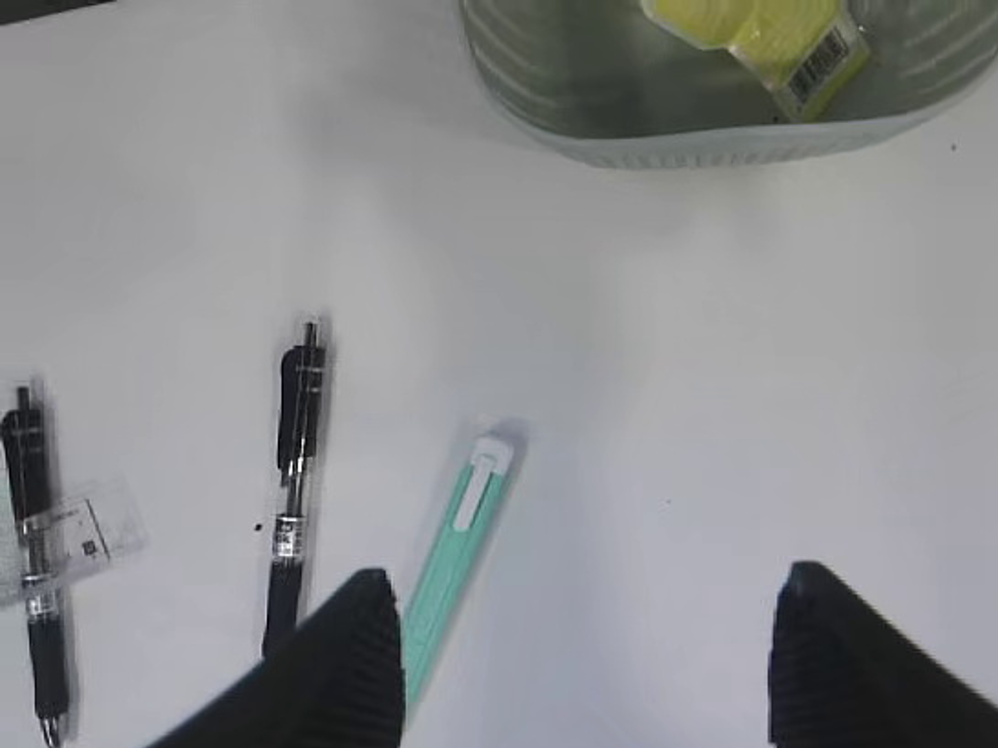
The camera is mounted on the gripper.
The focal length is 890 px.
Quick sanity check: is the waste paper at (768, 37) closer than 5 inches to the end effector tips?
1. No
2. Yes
1.
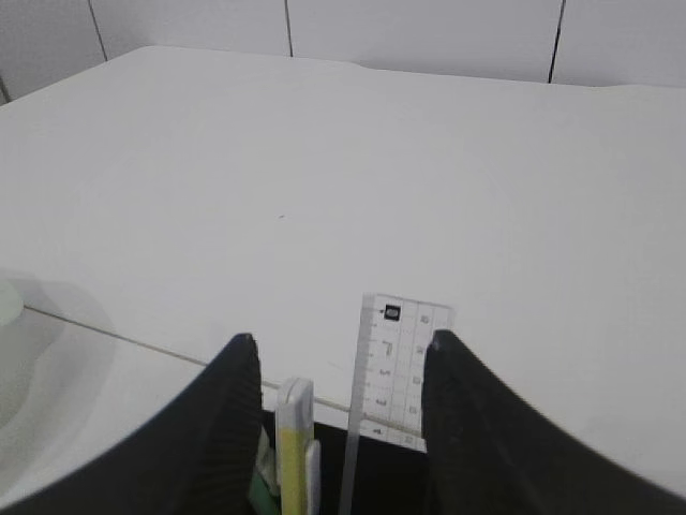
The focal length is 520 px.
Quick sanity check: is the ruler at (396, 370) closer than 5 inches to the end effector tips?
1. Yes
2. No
1.
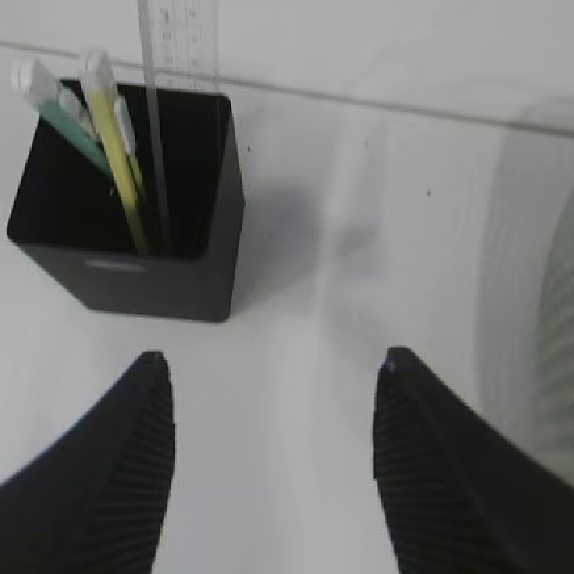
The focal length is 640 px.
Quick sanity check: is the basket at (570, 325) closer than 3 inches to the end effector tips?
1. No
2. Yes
1.
